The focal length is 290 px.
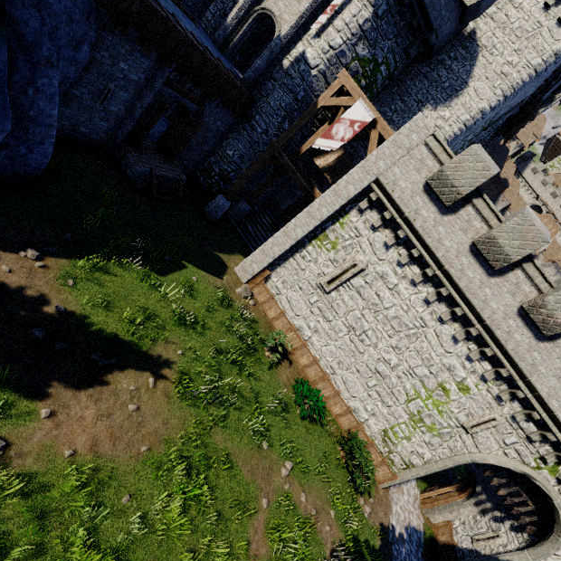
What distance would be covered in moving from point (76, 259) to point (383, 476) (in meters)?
16.6

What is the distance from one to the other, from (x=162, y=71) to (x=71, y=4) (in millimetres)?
3757

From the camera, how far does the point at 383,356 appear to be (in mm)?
13810

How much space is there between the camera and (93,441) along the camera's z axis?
6.64 m

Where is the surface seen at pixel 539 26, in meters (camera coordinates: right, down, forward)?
(12.86, -12.57, 14.51)

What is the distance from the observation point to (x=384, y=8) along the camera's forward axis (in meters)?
13.8

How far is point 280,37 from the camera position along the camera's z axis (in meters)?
14.7

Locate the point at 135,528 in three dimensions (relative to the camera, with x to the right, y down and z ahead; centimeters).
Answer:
(-316, 541, 623)

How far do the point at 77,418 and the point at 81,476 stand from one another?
48.3 inches

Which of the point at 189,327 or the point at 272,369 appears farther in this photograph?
the point at 272,369

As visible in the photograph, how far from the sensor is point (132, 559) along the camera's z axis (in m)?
5.97

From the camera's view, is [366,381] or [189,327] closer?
[189,327]

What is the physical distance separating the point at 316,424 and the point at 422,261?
29.2 ft

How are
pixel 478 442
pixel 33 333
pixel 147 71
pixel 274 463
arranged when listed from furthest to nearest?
1. pixel 478 442
2. pixel 147 71
3. pixel 274 463
4. pixel 33 333

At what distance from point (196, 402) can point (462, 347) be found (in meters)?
11.1

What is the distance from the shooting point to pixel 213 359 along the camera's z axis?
34.7ft

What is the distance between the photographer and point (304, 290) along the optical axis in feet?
48.5

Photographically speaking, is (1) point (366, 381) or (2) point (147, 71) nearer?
(2) point (147, 71)

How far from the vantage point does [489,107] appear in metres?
15.8

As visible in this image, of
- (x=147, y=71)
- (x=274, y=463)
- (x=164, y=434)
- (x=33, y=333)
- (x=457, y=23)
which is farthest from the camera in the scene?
(x=457, y=23)

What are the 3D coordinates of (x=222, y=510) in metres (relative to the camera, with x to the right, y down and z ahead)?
(-1.61, 6.39, 7.94)

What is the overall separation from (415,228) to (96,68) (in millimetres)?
13055

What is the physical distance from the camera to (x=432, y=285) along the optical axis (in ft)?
41.2
